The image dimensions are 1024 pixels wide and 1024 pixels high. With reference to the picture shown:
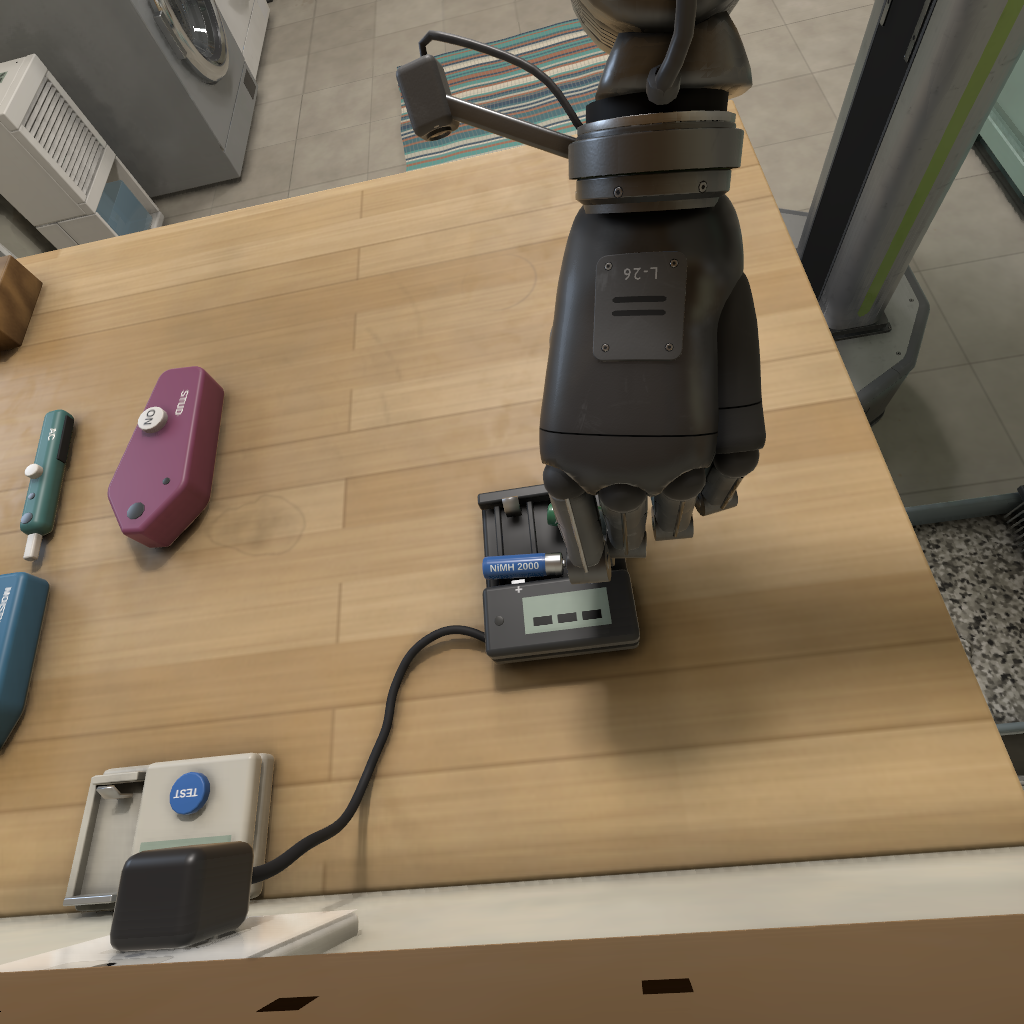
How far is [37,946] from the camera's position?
244 mm

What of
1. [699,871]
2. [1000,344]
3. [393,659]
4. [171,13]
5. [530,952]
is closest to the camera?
[530,952]

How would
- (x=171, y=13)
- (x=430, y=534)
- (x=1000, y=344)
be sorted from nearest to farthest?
(x=430, y=534) < (x=1000, y=344) < (x=171, y=13)

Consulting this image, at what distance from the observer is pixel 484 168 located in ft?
1.89

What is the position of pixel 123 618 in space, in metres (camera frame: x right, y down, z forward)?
(-0.282, 0.077, 0.426)

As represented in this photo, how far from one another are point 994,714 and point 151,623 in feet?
4.12

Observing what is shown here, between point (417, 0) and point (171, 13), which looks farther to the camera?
point (417, 0)

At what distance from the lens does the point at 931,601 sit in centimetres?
33.7

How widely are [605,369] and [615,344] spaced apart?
1.0 centimetres

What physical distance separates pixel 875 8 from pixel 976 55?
20.5 centimetres

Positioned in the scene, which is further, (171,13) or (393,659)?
(171,13)

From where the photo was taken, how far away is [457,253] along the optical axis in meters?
0.53

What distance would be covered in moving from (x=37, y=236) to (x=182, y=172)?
0.54 m

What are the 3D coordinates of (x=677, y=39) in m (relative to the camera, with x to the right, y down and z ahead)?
(0.051, -0.145, 0.180)

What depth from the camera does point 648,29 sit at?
189mm

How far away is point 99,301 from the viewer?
591 millimetres

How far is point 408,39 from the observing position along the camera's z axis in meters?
2.46

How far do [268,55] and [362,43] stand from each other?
453 millimetres

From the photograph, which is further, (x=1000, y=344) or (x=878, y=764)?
(x=1000, y=344)

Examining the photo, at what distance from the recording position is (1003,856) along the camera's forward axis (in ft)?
0.86

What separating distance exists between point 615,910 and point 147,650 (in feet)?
1.17

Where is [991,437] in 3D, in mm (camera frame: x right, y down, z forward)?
(1059, -165, 1297)

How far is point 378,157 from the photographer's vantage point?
2.14 metres
